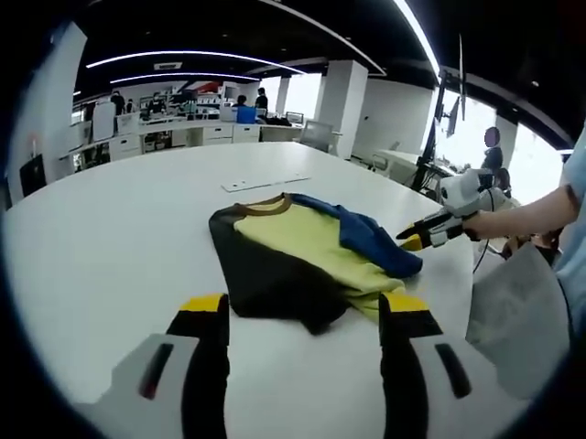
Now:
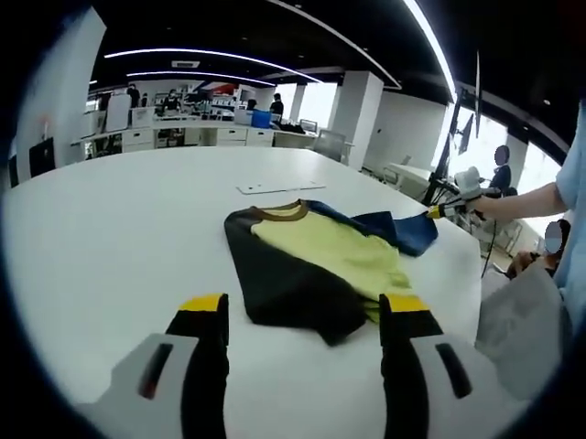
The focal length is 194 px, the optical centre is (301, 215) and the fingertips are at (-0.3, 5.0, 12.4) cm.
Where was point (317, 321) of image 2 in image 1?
[301, 311]
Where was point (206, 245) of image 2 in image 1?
[193, 245]
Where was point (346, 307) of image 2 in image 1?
[328, 297]
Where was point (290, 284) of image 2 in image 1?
[273, 277]
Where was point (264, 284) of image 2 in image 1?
[248, 279]
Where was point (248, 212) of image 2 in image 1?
[232, 210]
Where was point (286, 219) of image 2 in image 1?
[269, 214]
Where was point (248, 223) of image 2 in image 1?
[231, 220]
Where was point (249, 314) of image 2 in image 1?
[234, 307]
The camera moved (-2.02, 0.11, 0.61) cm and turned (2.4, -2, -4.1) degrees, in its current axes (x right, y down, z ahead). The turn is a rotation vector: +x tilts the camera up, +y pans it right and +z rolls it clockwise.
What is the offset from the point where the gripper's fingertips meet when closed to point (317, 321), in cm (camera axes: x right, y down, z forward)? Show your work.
Match in image 1: (301, 311)
Lens distortion: too large to triangulate
Depth ≈ 18.5 cm
Right of the camera ≈ 1.7 cm
Down from the camera ≈ 11.4 cm
From the fingertips = (right, down, depth) - fingertips = (1.7, 11.4, 18.5) - (-0.3, 5.0, 12.4) = (2.0, 6.4, 6.1) cm
Would closing now pinch that exact spot? no
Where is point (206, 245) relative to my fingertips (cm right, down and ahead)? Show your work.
Match in image 1: (193, 245)
Lens distortion: too large to triangulate
Depth ≈ 27.1 cm
Right of the camera ≈ -14.8 cm
Down from the camera ≈ 4.7 cm
From the fingertips = (right, down, depth) - fingertips = (-14.8, 4.7, 27.1) - (-0.3, 5.0, 12.4) = (-14.5, -0.3, 14.7) cm
Would closing now pinch that exact spot? no
